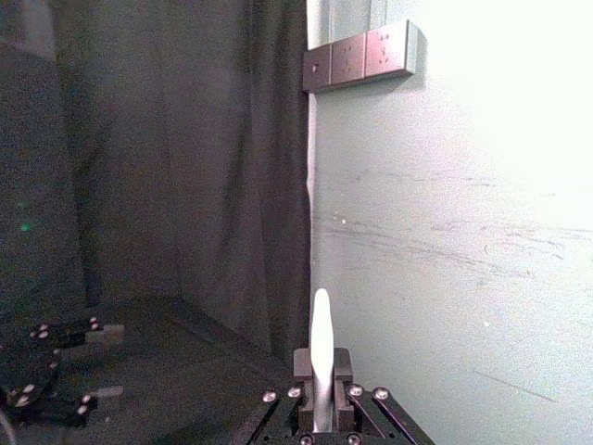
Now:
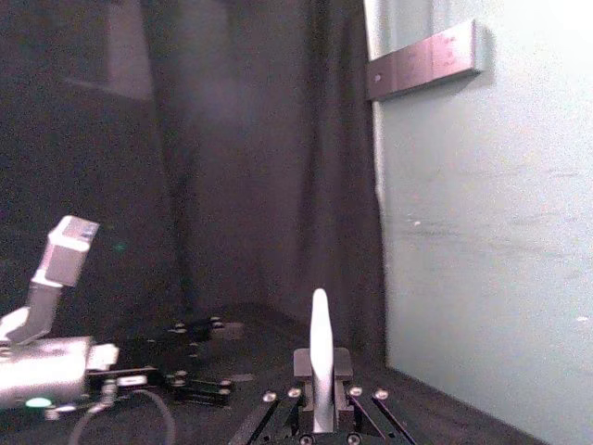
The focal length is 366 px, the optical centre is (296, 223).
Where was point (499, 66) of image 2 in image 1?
[429, 70]
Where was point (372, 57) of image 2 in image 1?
[310, 47]
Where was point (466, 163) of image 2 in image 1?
[393, 164]
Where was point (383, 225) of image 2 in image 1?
[311, 222]
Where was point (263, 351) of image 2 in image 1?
[165, 352]
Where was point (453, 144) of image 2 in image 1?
[383, 144]
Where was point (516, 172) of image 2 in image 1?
[438, 178]
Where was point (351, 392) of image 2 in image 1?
on the gripper
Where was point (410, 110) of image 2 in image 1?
[344, 106]
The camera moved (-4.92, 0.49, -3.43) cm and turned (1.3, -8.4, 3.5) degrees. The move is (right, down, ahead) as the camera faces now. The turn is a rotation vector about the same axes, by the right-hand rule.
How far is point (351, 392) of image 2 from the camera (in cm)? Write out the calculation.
In image 1: it moves with the camera, so can't triangulate
Estimated depth ≈ 13.0 cm
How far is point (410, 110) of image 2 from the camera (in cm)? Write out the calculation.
In image 1: (344, 106)
Lens distortion: small
With the camera's turn undone = (344, 106) rotated by (-1.3, 8.4, -3.5) degrees = (392, 107)
Disparity in x = 392 − 410 = -18 px
Pixels from centre = 392 − 296 = 96 px
Depth = (focal length × move right − pixels from centre × move ahead) / disparity = (366 × (-4.92) − 96 × (-3.43)) / (-18) = (-1800.72 − (-329.28)) / (-18) = -1471.44 / (-18) = 81.7 cm
